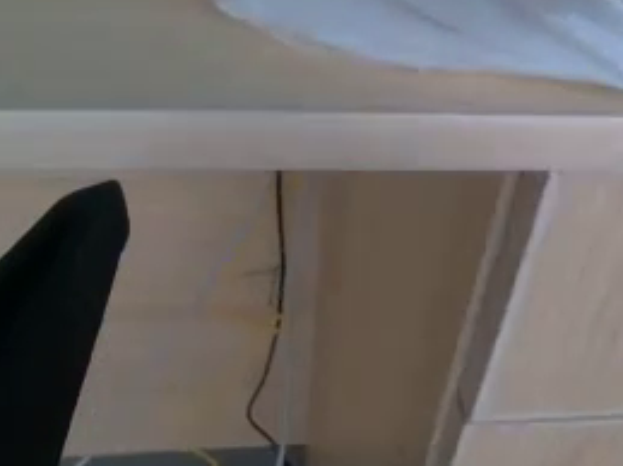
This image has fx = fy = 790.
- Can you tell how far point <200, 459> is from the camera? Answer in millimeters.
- 1081 millimeters.
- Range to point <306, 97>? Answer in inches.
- 7.4 inches.
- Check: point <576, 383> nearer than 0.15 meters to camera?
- No.
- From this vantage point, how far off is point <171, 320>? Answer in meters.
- 0.910 meters.
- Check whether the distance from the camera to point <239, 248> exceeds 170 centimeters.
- No.
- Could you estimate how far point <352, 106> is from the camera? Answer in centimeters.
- 18.7 centimeters.
